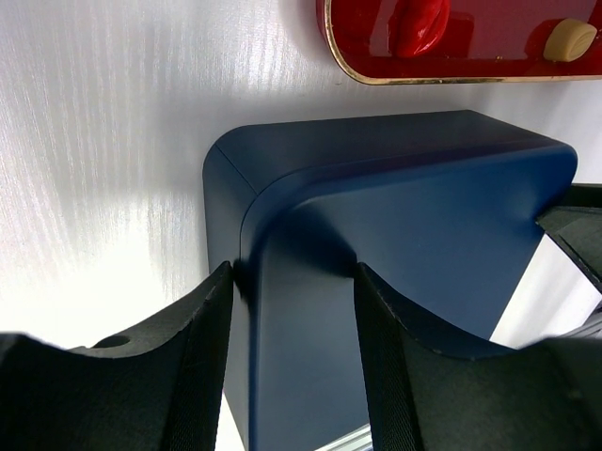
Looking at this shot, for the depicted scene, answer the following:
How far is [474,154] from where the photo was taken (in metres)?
0.148

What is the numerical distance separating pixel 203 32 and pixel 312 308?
106 mm

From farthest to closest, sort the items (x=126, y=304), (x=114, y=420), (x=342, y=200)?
(x=126, y=304) > (x=342, y=200) > (x=114, y=420)

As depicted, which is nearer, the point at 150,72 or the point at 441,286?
the point at 150,72

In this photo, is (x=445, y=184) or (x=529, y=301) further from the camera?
(x=529, y=301)

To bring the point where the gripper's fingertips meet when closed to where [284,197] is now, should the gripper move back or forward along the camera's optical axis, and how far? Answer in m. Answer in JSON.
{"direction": "back", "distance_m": 0.037}

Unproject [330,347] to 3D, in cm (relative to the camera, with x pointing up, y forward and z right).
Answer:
(-5.1, 15.8, 1.2)

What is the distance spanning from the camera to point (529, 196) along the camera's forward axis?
177 mm

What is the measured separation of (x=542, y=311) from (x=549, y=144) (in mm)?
377

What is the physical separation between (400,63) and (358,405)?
0.173 m

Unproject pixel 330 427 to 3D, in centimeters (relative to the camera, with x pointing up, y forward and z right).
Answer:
(-10.7, 19.7, 1.5)

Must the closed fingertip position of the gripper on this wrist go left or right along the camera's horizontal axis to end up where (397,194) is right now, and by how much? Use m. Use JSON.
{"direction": "right", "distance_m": 0.037}

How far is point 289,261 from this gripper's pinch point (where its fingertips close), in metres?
0.028

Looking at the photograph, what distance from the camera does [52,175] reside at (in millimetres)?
130

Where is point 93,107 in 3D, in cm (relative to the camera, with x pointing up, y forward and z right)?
(4.1, 12.4, -7.1)

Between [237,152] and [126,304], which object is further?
[126,304]

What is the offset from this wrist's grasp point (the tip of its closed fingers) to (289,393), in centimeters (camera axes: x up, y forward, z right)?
(-5.5, 1.2, -0.2)

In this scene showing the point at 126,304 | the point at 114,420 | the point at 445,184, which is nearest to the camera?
the point at 114,420

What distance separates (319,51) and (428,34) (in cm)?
5.2

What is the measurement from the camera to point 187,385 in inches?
2.94

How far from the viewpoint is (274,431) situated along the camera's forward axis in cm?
17.3

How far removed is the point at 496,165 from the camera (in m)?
0.152

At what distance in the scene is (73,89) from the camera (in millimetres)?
119

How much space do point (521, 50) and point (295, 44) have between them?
0.136 metres

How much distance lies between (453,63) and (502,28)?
36mm

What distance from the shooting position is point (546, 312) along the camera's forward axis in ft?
1.561

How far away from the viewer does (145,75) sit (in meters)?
0.126
